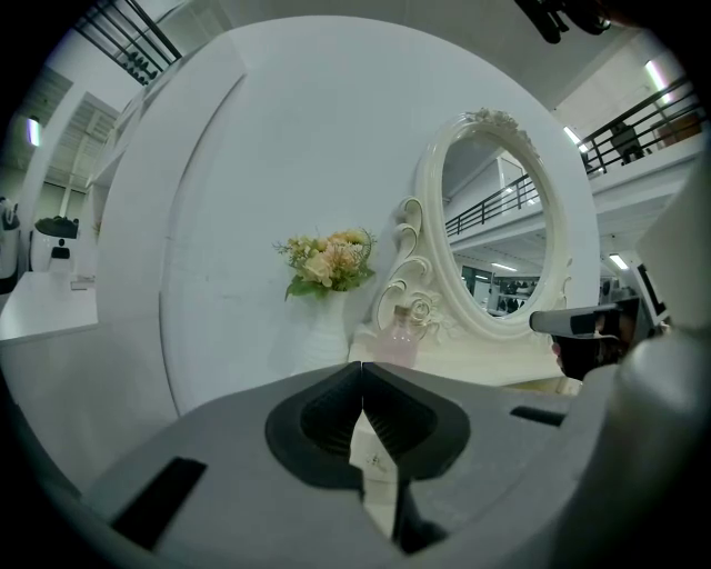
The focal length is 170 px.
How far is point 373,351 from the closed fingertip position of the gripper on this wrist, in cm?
19.7

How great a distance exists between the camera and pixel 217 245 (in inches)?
15.09

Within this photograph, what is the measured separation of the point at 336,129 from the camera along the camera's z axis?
1.207 feet

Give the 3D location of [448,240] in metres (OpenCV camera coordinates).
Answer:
(0.192, -0.088, 0.323)

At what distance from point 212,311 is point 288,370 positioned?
0.275m

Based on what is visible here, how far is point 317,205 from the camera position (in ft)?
1.230

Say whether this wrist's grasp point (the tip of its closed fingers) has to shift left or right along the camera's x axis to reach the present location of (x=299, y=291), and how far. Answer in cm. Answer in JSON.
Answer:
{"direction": "left", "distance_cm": 11.1}

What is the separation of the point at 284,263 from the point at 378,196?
0.275 metres

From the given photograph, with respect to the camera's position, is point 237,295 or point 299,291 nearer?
point 299,291

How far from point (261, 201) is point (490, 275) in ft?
2.033

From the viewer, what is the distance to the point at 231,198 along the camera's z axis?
1.246 ft

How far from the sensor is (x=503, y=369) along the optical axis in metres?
0.264

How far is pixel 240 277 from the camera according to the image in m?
0.384

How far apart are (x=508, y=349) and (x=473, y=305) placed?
0.177 metres

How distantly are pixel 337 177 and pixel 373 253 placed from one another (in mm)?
213

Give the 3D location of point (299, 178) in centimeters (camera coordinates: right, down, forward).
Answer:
(-14.7, -26.5, 37.4)

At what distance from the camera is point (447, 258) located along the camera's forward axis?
320mm

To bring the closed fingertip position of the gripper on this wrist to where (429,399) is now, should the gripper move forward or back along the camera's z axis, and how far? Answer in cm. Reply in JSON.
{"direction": "back", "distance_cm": 5.5}

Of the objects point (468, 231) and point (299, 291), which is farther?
point (468, 231)

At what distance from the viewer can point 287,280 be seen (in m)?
0.382

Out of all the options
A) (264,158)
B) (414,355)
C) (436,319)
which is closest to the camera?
(414,355)

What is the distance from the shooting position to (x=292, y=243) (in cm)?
31.6

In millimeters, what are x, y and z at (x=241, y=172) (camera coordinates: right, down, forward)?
(-335, -318, 378)

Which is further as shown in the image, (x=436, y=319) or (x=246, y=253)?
(x=246, y=253)

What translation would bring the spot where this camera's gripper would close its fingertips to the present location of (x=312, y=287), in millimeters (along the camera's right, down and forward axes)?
(-87, -44, 181)

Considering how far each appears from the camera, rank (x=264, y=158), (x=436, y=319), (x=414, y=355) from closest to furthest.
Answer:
(x=414, y=355) → (x=436, y=319) → (x=264, y=158)

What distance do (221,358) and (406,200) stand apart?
2.108ft
